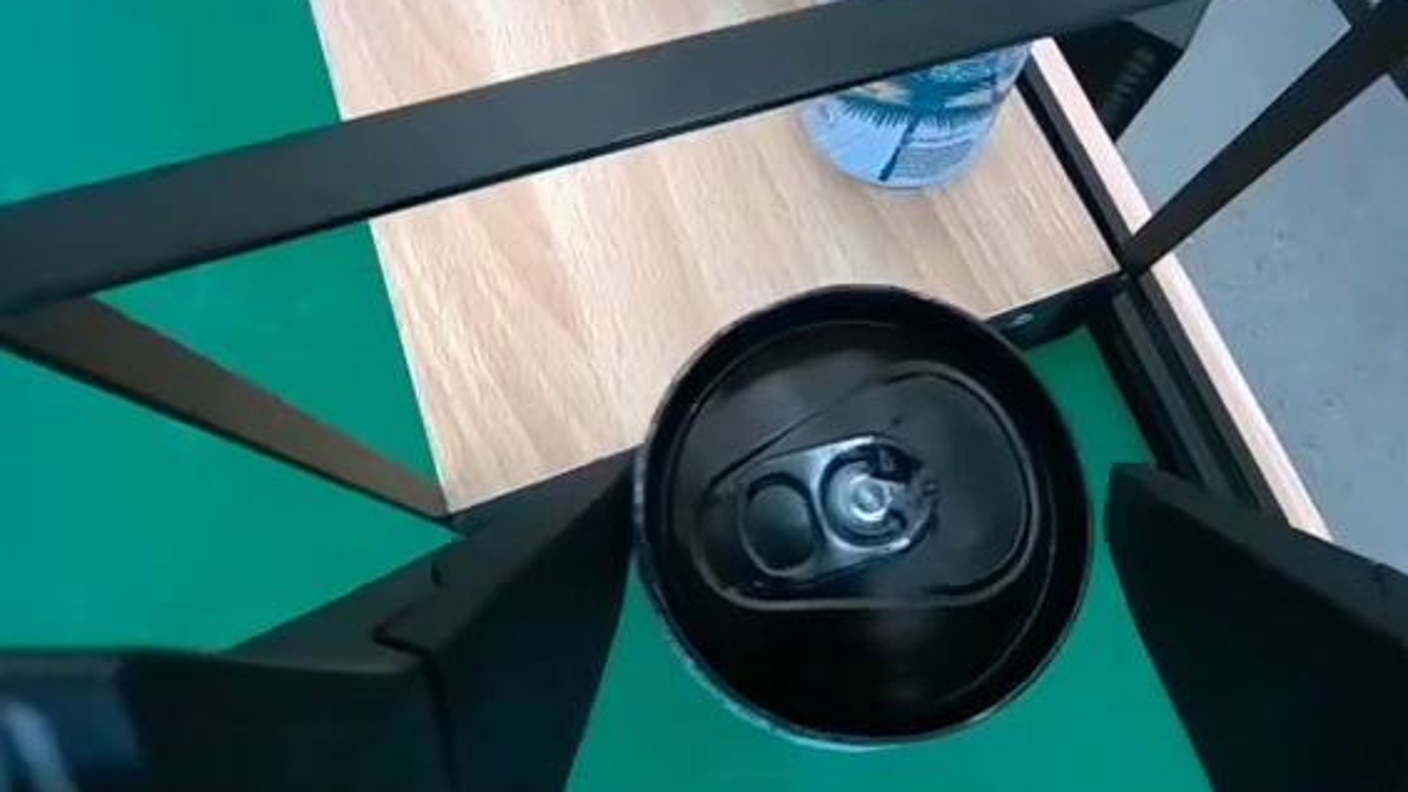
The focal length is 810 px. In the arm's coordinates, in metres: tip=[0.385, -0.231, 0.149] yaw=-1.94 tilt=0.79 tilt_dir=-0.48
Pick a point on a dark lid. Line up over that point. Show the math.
Dark lid: at (860, 511)
Going straight down, the gripper lands at: (877, 495)
Error right in the picture ≈ -0.004 m
Error up in the picture ≈ -0.005 m
Picture right, in the arm's axes = (cos(yaw), sin(yaw)) = (cos(-1.94), sin(-1.94)) = (-0.361, -0.933)
Picture up, in the arm's axes = (-sin(yaw), cos(yaw)) = (0.933, -0.361)
Move = error right × picture right + error up × picture up = -0.004 × (-0.361, -0.933) + (-0.005) × (0.933, -0.361) = (-0.003, 0.006) m
Target = tip + move = (0.385, -0.231) + (-0.003, 0.006) = (0.382, -0.225) m
Length of the move = √((-0.003)² + 0.006²) = 0.007 m
Lined up already (within 0.02 m)? 0.007 < 0.02, so yes
